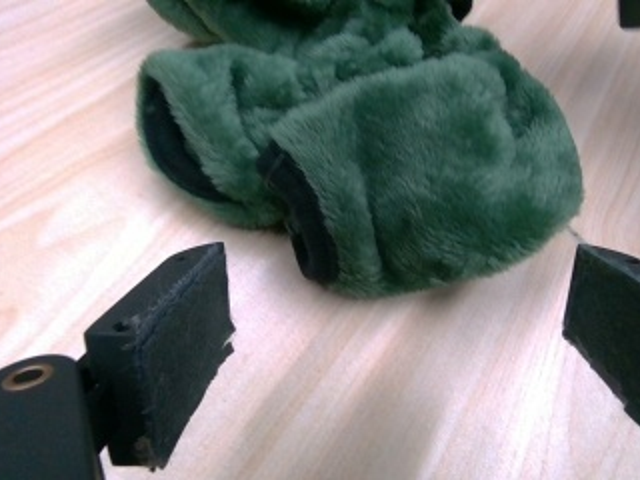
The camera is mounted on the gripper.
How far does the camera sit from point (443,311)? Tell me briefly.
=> About 14.7cm.
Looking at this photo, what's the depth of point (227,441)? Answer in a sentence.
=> That's 12.4cm.
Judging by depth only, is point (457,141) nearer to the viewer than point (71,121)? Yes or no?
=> yes
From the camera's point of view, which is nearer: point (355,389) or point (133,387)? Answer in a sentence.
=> Point (133,387) is the nearer one.
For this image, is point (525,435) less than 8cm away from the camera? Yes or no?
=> no
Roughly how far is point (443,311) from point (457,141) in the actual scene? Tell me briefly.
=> Estimated: 6.0cm.
